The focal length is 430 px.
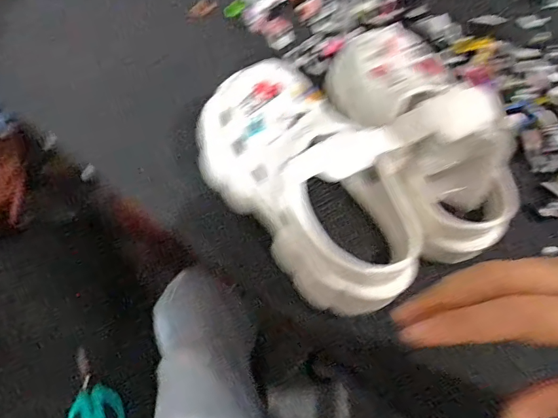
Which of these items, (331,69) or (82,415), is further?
(82,415)

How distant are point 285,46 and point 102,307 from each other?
631mm

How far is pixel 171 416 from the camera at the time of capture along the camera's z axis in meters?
0.513

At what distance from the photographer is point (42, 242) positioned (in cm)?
82.4

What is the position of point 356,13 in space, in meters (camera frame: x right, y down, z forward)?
(0.104, -0.264, 0.601)

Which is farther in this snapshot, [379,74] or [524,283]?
[379,74]

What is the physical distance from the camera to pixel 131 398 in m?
0.818

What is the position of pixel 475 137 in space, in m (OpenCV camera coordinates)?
(0.159, -0.057, 0.362)

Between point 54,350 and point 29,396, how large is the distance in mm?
94

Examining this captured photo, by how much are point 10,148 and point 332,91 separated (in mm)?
668

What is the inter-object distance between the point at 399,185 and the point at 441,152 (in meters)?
0.046

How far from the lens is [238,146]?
1.313ft

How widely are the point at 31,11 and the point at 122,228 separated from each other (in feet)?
1.380

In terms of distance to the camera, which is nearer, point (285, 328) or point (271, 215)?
point (271, 215)

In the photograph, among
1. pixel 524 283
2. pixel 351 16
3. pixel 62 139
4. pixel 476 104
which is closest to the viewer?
pixel 524 283

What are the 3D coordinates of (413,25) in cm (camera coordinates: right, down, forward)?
(17.9, -24.6, 60.0)

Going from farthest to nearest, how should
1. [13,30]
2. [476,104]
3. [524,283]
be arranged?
[13,30] > [476,104] > [524,283]

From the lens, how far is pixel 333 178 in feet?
1.083

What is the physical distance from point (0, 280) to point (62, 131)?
313 mm

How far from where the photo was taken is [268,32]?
0.565 metres

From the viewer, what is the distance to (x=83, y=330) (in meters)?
0.841

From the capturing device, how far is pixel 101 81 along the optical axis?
801mm

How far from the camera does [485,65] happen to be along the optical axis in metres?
0.571
